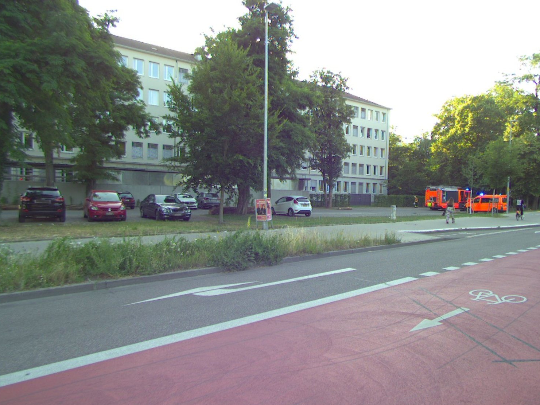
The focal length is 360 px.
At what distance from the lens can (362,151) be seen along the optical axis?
6448cm

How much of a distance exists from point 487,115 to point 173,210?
55.8m

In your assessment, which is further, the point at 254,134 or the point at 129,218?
the point at 129,218

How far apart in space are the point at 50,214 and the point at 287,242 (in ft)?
43.4

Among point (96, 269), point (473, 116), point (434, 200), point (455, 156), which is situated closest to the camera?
point (96, 269)

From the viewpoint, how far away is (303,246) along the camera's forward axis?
32.5ft

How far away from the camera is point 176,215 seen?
64.1ft

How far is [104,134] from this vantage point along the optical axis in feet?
113

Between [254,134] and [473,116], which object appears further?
[473,116]

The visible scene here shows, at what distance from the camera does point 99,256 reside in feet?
23.8

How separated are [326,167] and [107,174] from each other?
76.8 ft

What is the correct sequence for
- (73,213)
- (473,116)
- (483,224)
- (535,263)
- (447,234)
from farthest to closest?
(473,116) > (73,213) > (483,224) > (447,234) > (535,263)

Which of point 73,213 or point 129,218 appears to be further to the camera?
point 73,213

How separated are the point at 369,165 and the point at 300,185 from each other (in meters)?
21.7

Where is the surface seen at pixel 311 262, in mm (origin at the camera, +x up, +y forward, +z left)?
(-1410, 8766, -1014)

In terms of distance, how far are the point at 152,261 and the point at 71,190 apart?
29.5 meters

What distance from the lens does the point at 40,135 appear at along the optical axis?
50.9 feet

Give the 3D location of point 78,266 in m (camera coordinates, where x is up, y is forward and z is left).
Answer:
(-1.13, 6.83, 3.50)

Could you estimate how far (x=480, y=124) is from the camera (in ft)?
178

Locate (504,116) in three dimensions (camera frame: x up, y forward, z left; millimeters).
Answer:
(14200, 59817, -40111)

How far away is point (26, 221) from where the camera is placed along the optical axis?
17.2 meters

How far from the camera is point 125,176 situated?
35.1 m

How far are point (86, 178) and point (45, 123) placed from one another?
18.2 m
